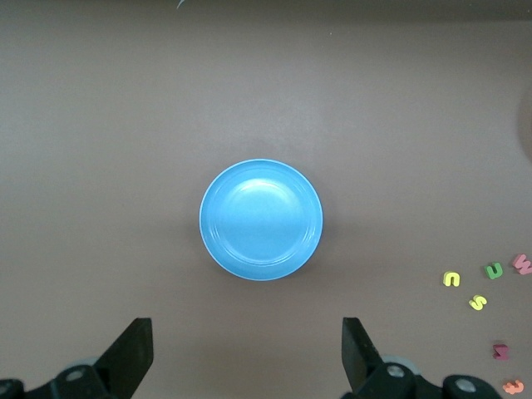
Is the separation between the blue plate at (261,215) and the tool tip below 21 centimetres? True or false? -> False
